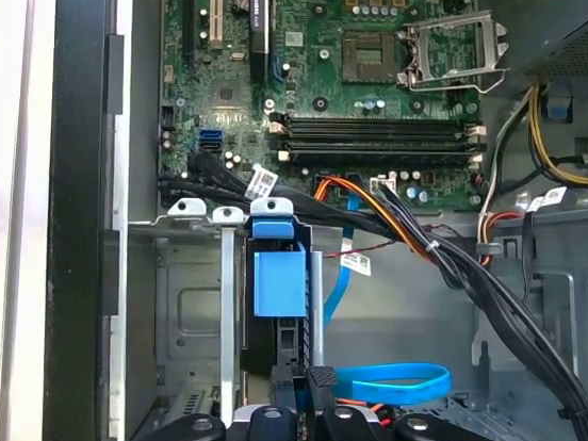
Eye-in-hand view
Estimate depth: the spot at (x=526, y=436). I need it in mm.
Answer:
276 mm
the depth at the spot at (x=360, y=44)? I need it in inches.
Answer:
13.1 in
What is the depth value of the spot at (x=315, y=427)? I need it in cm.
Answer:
12.2 cm
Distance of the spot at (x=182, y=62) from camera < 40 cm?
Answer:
yes
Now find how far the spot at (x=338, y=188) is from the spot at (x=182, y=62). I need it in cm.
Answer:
15.3 cm
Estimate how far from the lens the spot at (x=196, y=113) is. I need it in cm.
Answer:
31.8 cm
